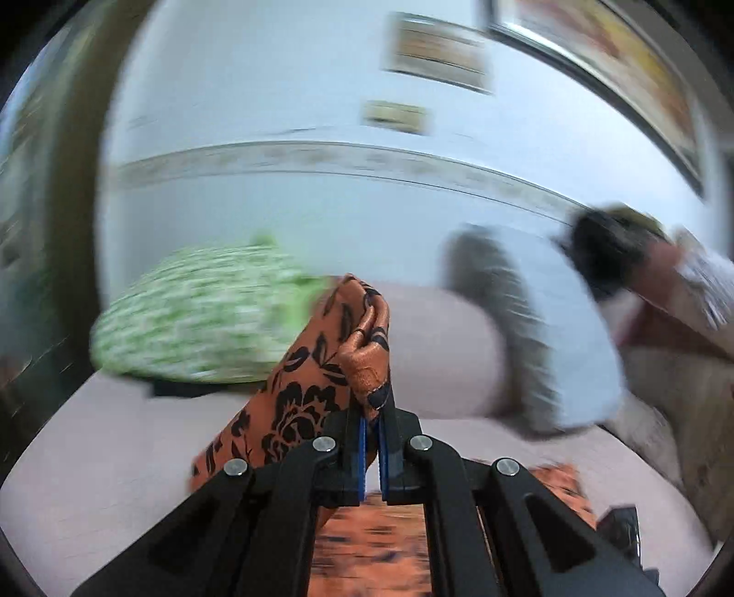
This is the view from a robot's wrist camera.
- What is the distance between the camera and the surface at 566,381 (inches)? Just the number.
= 17.1
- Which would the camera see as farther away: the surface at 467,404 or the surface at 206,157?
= surface at 206,157
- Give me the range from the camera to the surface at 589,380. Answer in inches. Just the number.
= 17.4
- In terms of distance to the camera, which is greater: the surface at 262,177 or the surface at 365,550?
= surface at 262,177
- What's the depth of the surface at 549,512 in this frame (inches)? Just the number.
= 1.8
